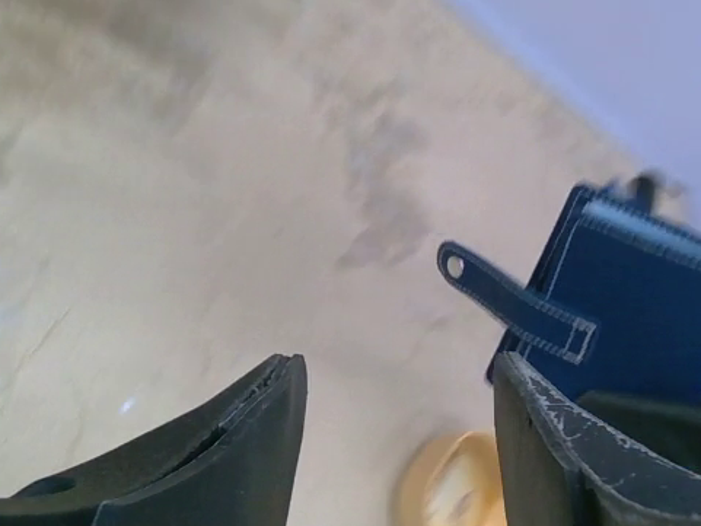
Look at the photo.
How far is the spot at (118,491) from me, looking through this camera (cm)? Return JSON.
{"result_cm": 7.2}
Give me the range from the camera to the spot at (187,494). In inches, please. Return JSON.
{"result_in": 3.1}
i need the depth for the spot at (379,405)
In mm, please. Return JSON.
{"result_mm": 480}
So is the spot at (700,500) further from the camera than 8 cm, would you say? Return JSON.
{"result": false}
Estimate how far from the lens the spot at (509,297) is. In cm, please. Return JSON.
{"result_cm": 25.9}
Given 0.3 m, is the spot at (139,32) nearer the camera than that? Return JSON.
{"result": false}
